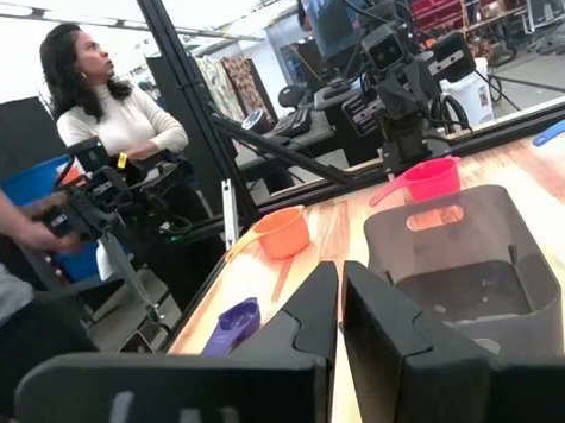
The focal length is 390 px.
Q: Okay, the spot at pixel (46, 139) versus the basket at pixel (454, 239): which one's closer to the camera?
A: That would be the basket at pixel (454, 239).
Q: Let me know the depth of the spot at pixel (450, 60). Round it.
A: Roughly 52 cm from the viewpoint.
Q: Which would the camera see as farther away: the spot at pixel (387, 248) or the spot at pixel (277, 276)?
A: It's the spot at pixel (277, 276).
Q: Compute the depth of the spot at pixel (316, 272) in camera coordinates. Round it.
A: Its depth is about 10 cm.
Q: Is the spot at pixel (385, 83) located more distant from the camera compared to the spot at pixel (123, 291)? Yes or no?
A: No.
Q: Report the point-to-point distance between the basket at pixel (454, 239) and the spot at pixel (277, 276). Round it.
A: About 27 cm, straight-line.
